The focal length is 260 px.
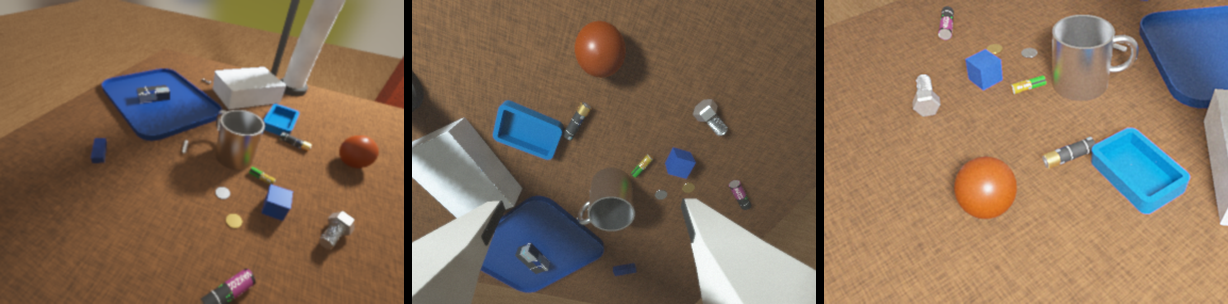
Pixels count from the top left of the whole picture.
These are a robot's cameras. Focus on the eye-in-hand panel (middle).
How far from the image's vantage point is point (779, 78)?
0.408 meters

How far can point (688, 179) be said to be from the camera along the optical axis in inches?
19.79

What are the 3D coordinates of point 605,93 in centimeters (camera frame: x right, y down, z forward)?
(-1.2, -8.8, 42.1)

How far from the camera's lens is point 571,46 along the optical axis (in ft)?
1.273

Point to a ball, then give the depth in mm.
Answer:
[600, 49], 327 mm

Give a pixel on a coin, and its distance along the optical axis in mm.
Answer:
(661, 194), 519 mm

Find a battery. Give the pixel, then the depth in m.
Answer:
[577,120], 0.424 m

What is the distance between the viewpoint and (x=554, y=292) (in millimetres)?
696

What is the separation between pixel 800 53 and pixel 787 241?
1938 millimetres

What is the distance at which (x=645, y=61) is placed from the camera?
39.7cm

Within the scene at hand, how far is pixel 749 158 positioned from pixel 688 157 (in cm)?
12.4

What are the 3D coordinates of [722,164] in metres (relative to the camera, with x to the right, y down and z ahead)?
(0.204, 0.027, 0.486)

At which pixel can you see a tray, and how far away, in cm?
(527, 130), 44.9 cm

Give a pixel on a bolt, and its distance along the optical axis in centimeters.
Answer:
(708, 115), 40.5 centimeters

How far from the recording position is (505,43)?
1.269 feet

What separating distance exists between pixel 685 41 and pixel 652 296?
25.71 inches

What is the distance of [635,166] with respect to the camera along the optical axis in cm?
48.8

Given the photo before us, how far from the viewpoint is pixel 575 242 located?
0.588 metres

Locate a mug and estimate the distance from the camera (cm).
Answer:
(609, 208), 50.2 cm
